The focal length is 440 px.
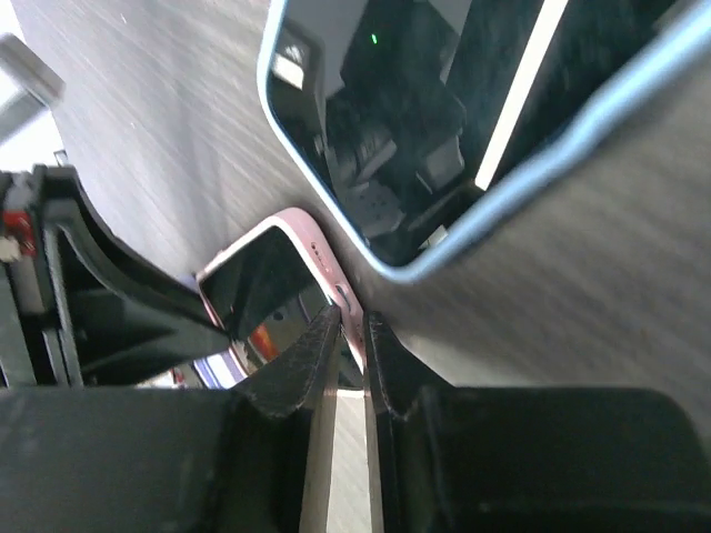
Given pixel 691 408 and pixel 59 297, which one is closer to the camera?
pixel 691 408

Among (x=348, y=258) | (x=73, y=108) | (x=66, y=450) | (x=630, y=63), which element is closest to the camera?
(x=66, y=450)

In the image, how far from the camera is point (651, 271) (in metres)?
0.078

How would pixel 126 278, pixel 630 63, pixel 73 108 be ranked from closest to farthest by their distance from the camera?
pixel 630 63 → pixel 126 278 → pixel 73 108

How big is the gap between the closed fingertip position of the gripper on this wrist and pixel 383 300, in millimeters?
14

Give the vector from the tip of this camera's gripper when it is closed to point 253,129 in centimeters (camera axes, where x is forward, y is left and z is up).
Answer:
(1.5, 3.6, 7.0)

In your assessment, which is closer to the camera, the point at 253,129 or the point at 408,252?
the point at 408,252

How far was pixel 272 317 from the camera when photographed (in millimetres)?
203

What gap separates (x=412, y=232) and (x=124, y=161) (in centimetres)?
29.4

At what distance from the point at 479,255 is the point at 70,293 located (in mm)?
174

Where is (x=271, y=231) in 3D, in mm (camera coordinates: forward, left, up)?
(173, 34, 14)

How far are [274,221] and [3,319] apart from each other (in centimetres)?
11.5

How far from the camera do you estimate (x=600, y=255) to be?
0.084 m

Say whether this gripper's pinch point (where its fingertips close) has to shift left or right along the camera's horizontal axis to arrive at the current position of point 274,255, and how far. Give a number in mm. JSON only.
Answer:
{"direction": "left", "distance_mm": 31}

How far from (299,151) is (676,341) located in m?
0.111

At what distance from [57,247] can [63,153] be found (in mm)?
517

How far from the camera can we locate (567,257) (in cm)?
9.0

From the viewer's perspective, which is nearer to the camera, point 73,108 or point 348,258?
point 348,258

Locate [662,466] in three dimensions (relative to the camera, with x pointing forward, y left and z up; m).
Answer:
(0.030, -0.022, -0.014)

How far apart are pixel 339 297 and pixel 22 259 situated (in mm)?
126

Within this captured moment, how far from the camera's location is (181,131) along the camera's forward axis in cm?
21.9

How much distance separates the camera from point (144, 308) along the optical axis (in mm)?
211

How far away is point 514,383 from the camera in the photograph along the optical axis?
116 mm

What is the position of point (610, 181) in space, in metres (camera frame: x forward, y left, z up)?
(0.077, -0.045, 0.015)

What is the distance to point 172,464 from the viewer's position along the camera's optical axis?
3.1 centimetres

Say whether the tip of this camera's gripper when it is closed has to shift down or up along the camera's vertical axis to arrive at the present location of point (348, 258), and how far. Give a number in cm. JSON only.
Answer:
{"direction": "up", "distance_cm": 2.1}

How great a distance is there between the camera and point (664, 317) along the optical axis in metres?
0.080
